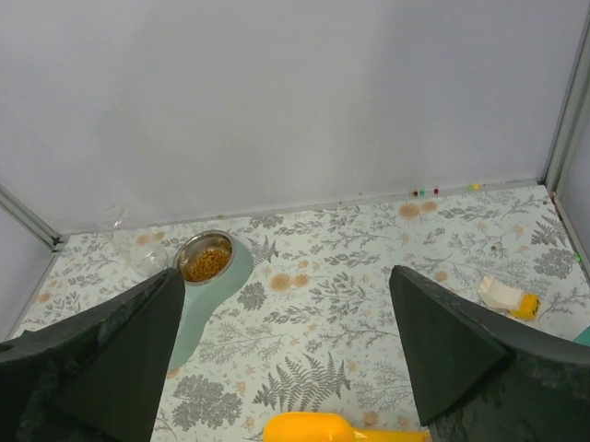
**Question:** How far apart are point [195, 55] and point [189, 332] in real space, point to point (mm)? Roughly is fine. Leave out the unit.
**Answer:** 477

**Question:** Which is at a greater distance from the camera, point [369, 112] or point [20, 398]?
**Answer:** point [369, 112]

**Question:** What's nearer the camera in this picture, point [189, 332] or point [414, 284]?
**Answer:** point [414, 284]

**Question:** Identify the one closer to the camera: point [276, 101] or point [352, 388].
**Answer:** point [352, 388]

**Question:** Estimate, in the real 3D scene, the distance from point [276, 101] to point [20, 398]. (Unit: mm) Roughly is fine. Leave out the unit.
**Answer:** 688

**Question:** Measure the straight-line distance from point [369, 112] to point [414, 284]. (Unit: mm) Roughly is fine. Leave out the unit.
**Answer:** 629

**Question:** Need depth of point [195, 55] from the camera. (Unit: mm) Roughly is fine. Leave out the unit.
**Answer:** 649

